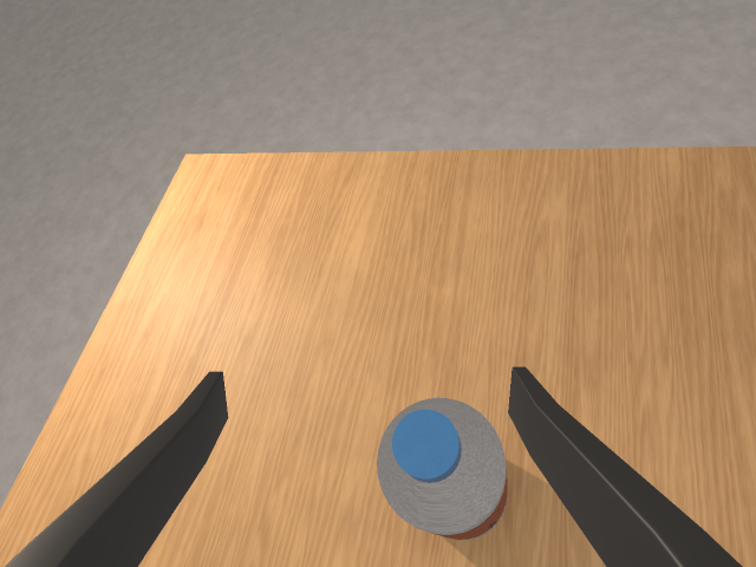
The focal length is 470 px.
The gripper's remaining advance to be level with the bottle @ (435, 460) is 4.8 cm.
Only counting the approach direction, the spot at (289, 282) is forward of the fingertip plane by 32.9 cm.
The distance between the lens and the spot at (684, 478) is 31.5 cm.
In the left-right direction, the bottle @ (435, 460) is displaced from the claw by 2.9 cm right.
